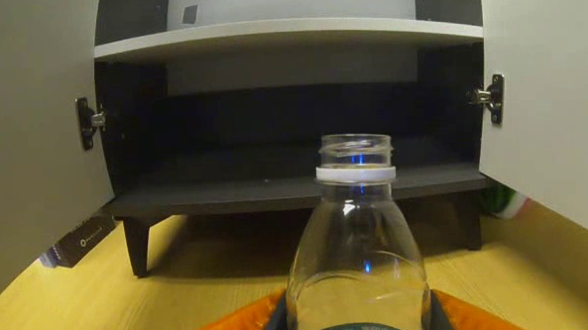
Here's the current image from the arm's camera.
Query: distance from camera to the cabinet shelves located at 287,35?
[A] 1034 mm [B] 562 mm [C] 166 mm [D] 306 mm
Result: [D] 306 mm
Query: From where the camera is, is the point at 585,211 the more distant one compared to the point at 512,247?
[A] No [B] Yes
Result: [A] No
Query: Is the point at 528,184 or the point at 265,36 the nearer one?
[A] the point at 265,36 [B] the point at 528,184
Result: [B] the point at 528,184
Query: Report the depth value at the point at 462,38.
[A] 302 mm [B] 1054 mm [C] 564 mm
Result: [A] 302 mm
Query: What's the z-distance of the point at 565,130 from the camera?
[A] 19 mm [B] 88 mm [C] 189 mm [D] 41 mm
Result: [C] 189 mm
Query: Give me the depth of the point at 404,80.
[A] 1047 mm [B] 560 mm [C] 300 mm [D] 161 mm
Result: [B] 560 mm
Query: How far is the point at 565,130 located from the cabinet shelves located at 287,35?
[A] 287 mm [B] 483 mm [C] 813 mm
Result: [A] 287 mm
